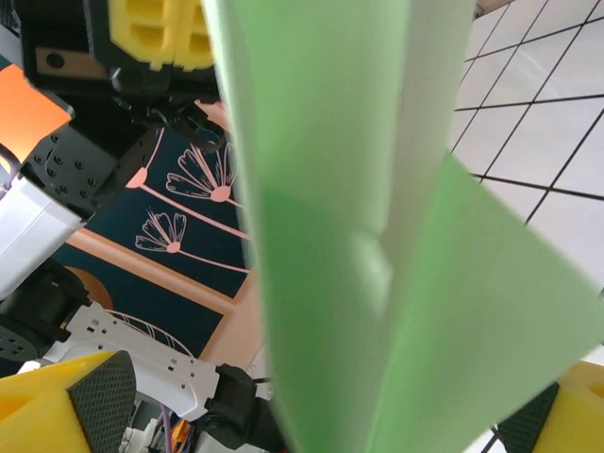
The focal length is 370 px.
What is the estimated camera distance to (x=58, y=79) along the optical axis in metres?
0.15

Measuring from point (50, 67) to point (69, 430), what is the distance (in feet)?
0.45

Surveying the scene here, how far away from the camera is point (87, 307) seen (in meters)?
0.43

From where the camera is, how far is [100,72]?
0.15 metres

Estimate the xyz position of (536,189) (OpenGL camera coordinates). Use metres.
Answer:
(0.232, 0.041, -0.365)

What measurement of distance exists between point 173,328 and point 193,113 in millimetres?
673

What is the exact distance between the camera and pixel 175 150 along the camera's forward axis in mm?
712

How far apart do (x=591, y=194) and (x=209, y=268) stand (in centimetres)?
65.7

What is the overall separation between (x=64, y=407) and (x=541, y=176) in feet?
1.38

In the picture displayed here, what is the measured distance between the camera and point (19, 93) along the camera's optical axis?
594 millimetres

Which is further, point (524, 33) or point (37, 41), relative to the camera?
point (524, 33)

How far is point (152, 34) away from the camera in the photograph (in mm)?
119

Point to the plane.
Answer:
(359, 236)

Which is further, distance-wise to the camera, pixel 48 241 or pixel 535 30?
pixel 535 30

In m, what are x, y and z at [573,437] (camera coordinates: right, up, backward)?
(0.047, -0.036, -0.064)

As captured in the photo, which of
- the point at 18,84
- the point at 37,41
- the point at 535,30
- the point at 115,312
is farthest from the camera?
the point at 115,312

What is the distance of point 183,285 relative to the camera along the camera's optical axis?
2.574 ft

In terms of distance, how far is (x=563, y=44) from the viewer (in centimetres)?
43.2
